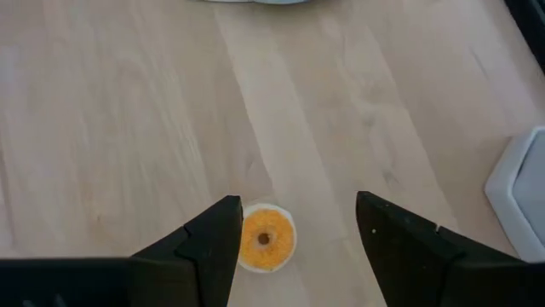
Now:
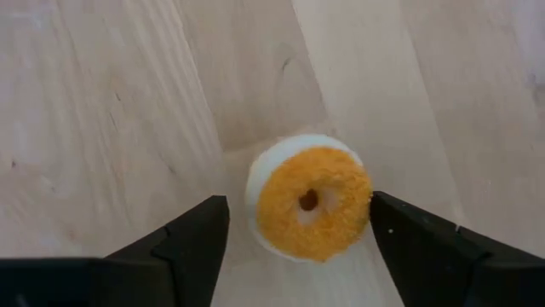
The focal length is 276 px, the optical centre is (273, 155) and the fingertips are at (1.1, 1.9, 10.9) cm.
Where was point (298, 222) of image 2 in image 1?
[254, 248]
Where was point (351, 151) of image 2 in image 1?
[282, 211]
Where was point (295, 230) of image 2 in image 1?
[253, 250]
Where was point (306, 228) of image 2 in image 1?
[259, 251]
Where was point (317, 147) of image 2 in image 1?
[266, 209]
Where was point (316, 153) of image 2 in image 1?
[263, 211]
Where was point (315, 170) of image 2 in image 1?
[264, 221]
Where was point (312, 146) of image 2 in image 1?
[263, 208]
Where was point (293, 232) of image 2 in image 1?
[251, 253]
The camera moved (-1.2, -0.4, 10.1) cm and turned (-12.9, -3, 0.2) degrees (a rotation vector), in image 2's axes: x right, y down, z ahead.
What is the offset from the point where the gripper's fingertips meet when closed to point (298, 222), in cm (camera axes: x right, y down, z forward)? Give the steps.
Match in image 1: (254, 248)
Lens distortion: small
Without the rotation = (254, 248) rotated by (12.9, 3, -0.2) degrees = (269, 183)
Parallax in y = 183 - 222 = -39 px
Pixels from centre = 183 - 155 = 28 px
Depth = (focal length * move down - pixels from centre * move ahead) / parallax = (276 * (-0.4) - 28 * 10.1) / (-39) = (-110.4 - 282.8) / (-39) = -393.2 / (-39) = 10.1 cm
Right of the camera = (x - centre x) * depth / focal length = (298 - 273) * 10.1 / 276 = 0.9 cm
Down from the camera = (y - centre y) * depth / focal length = (222 - 155) * 10.1 / 276 = 2.5 cm
Offset = (right, down, depth) - fingertips = (0.9, 2.5, 10.1) - (1.1, 1.9, 10.9) = (-0.2, 0.6, -0.8) cm
Between the fingers? yes
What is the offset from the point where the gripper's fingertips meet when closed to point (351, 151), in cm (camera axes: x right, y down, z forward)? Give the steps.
Match in image 1: (282, 211)
Lens distortion: small
Without the rotation = (282, 211) rotated by (12.9, 3, -0.2) degrees = (296, 148)
Parallax in x = 296 - 351 = -55 px
Pixels from centre = 296 - 273 = 23 px
Depth = (focal length * move right - pixels from centre * move ahead) / parallax = (276 * (-1.2) - 23 * 10.1) / (-55) = (-331.2 - 232.3) / (-55) = -563.5 / (-55) = 10.2 cm
Right of the camera = (x - centre x) * depth / focal length = (351 - 273) * 10.2 / 276 = 2.9 cm
Down from the camera = (y - centre y) * depth / focal length = (151 - 155) * 10.2 / 276 = -0.1 cm
Offset = (right, down, depth) - fingertips = (2.9, -0.1, 10.2) - (1.1, 1.9, 10.9) = (1.8, -2.0, -0.7) cm
Between the fingers? no
